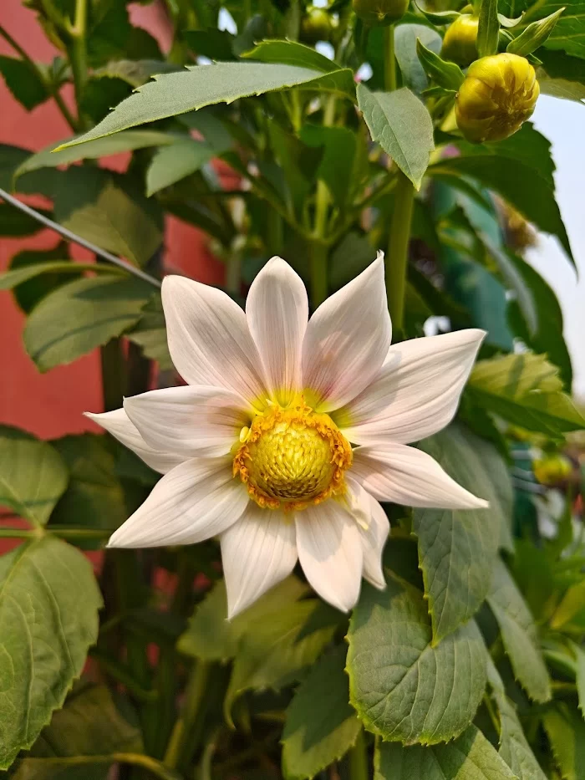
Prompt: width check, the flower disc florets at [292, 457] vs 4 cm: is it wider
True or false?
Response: false

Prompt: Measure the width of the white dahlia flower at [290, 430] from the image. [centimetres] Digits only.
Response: 10.1

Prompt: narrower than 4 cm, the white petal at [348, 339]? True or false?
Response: true

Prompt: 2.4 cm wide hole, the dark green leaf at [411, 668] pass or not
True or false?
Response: false

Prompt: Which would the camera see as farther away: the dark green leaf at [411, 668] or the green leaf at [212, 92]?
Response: dark green leaf

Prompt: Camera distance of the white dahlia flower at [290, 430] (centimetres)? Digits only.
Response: 20.1

